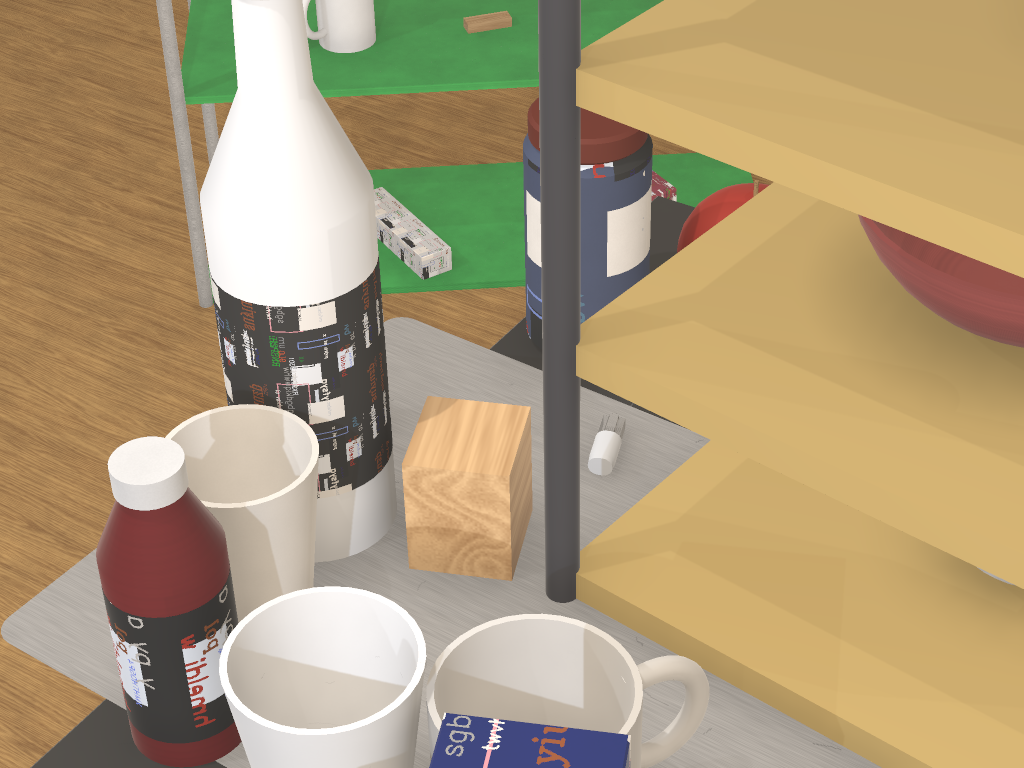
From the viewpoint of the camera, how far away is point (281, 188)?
816 mm

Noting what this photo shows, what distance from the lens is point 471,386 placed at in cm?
104.2

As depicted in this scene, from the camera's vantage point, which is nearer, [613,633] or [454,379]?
[613,633]

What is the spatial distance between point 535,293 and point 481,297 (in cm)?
149.3

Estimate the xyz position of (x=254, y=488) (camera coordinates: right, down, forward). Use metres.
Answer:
(-0.119, 0.048, 0.897)

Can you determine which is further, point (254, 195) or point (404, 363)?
point (404, 363)

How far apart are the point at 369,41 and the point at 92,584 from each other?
5.253ft

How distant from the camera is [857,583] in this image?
891mm

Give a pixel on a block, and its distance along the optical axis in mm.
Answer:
[468,487], 890 mm

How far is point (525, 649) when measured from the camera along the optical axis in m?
0.794

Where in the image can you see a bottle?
[167, 605]

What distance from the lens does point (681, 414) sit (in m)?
0.798

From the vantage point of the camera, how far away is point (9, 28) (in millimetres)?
3172

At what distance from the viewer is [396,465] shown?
99.0 cm

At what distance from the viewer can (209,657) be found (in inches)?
31.52

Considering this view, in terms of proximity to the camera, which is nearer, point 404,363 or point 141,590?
point 141,590

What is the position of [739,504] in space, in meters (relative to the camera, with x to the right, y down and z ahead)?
(0.110, 0.058, 0.937)

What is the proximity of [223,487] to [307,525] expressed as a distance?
0.190ft
